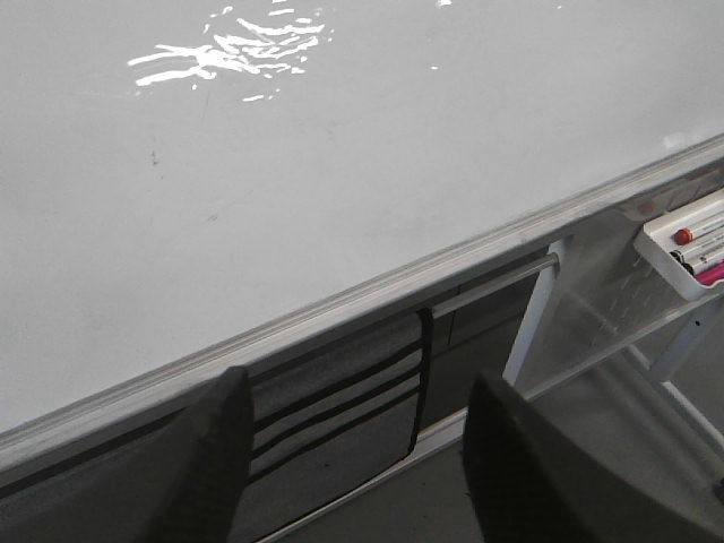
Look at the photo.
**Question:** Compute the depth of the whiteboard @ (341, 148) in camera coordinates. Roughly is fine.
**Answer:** 31 cm

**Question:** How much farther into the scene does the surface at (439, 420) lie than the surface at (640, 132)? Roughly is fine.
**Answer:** 29 cm

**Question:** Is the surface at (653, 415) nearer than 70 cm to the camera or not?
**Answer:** no

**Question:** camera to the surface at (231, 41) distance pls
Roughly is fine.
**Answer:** 28 cm

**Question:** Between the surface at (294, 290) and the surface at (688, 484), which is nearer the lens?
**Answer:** the surface at (294, 290)

